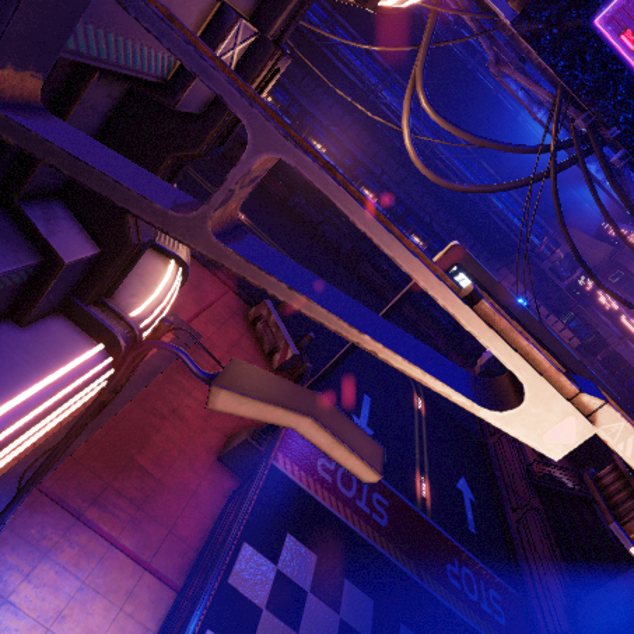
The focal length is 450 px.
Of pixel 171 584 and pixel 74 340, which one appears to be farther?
pixel 171 584

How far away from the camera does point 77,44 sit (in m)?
2.16

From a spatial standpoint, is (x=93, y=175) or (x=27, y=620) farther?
(x=27, y=620)

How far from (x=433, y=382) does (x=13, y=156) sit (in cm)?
355

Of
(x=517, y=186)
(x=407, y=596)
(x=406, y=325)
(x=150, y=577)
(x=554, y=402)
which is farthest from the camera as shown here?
(x=406, y=325)

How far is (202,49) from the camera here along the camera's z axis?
103 centimetres

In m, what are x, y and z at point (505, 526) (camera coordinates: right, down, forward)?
(7.96, 8.68, 18.63)

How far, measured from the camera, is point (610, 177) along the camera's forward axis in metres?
8.50

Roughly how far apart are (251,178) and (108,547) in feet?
28.8

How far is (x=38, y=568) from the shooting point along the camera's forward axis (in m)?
7.29

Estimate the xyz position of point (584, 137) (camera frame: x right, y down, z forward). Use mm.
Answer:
(5660, -3795, 8686)

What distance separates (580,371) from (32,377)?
29.7 ft

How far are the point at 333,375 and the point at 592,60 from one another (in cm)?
1319

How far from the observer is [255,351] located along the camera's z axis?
14.9 m

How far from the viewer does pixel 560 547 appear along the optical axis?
20128mm

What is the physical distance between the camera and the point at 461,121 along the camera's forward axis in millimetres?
44511

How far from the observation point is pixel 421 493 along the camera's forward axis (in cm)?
1608

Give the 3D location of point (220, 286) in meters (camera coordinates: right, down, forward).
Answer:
(-3.35, -1.17, 16.36)

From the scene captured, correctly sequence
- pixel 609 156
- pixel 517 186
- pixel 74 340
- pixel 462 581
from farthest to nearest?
pixel 462 581
pixel 609 156
pixel 517 186
pixel 74 340

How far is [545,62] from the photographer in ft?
25.3

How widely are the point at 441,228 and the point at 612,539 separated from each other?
19.3 meters

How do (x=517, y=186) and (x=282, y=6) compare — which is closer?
(x=282, y=6)

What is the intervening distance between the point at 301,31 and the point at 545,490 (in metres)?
31.2
